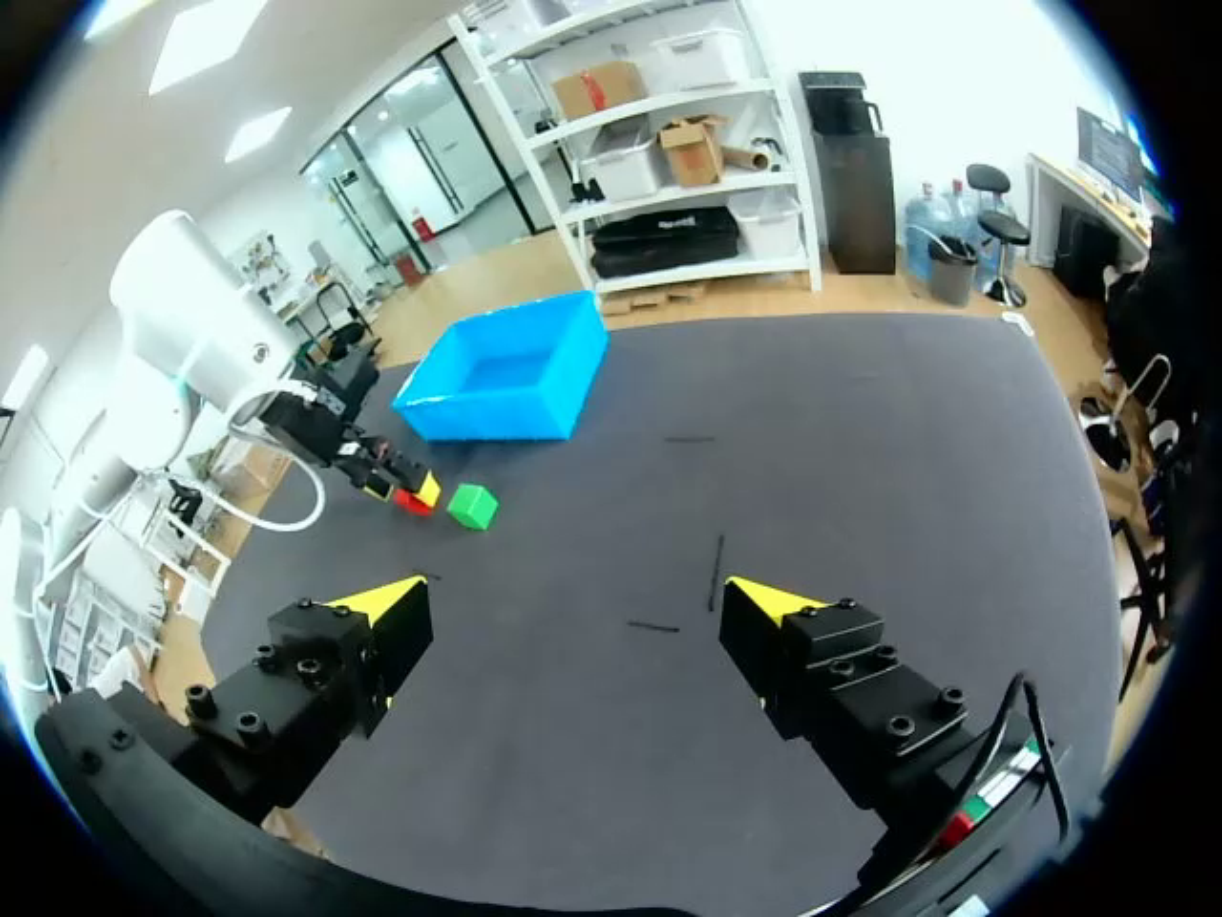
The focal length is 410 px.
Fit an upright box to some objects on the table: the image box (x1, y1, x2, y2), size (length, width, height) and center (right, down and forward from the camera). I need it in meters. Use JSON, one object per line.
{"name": "green cube", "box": [447, 483, 498, 531], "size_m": [0.033, 0.029, 0.028], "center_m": [-0.126, 0.050, 0.360]}

